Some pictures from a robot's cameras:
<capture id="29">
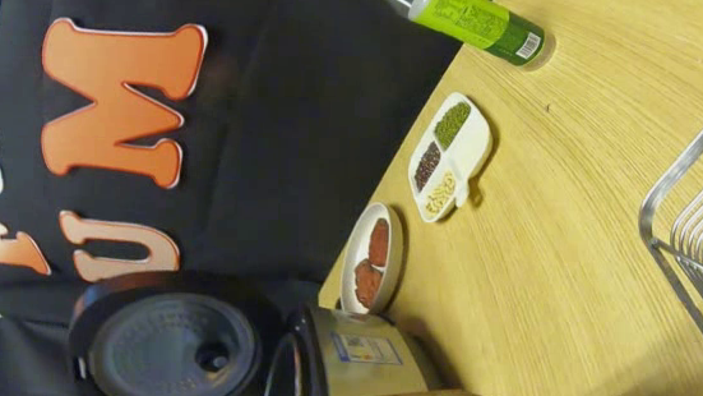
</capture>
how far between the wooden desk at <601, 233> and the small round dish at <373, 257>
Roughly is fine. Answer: 44cm
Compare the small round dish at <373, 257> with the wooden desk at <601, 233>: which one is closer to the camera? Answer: the wooden desk
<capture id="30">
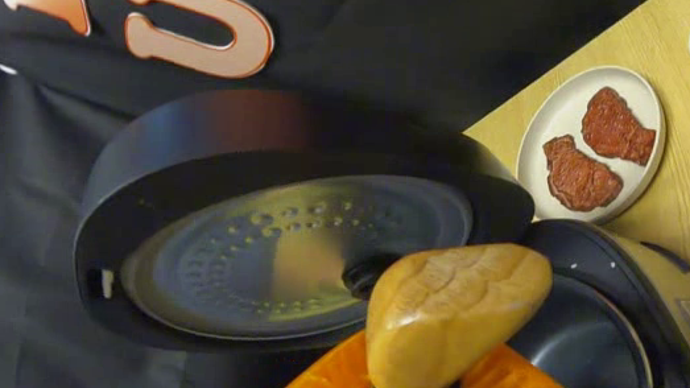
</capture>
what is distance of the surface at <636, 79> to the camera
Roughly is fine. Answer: 37cm
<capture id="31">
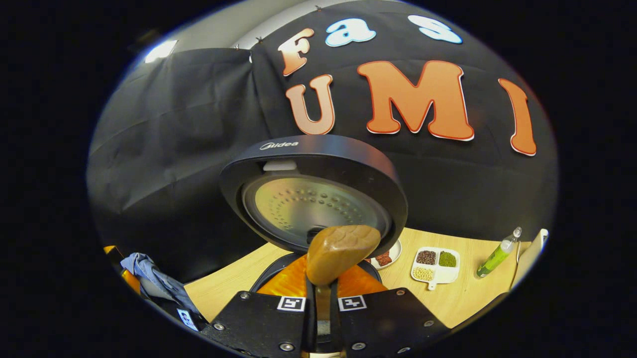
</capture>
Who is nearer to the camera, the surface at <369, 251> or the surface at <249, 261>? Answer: the surface at <369, 251>
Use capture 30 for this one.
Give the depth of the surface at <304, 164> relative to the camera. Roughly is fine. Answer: 13cm
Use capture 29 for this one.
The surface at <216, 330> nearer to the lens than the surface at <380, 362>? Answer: no
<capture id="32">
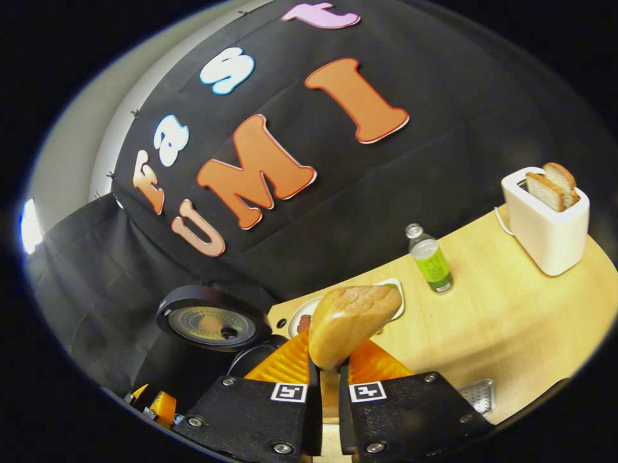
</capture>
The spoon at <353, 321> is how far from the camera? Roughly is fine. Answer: 8cm
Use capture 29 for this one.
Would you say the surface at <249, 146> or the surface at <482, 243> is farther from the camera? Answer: the surface at <249, 146>
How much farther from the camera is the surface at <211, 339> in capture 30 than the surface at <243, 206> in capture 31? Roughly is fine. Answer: 7cm
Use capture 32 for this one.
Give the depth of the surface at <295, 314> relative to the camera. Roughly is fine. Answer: 71cm
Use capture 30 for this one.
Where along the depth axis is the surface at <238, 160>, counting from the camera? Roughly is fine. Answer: 12cm
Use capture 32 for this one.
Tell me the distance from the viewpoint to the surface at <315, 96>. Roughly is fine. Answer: 46cm
